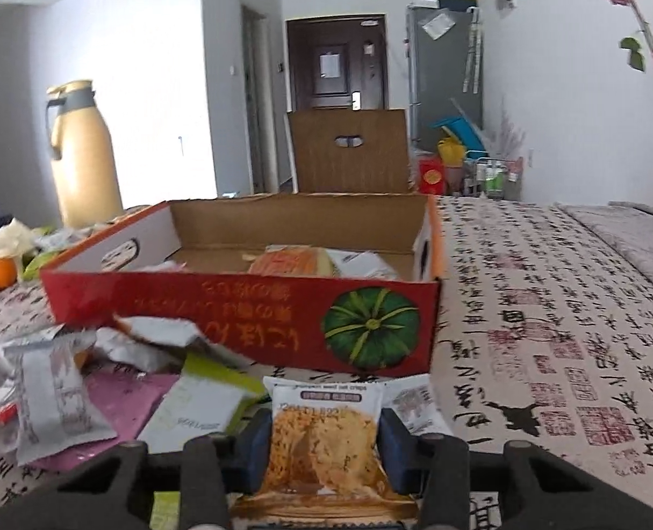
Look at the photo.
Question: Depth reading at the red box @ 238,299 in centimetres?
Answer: Looking through the camera, the red box @ 238,299 is about 24.7 cm away.

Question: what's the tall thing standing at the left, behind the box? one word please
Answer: jug

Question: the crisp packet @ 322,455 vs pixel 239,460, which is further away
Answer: Comparing pixel 239,460 and the crisp packet @ 322,455, the more distant object is the crisp packet @ 322,455.

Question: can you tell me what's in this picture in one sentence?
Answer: a black gripper is at a packaged snack on a table with a patterned cloth, with more packets and an open red cardboard box around it and a room with a dark door behind.

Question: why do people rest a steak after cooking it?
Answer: so it keeps its juices

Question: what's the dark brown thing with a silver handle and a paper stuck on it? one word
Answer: door

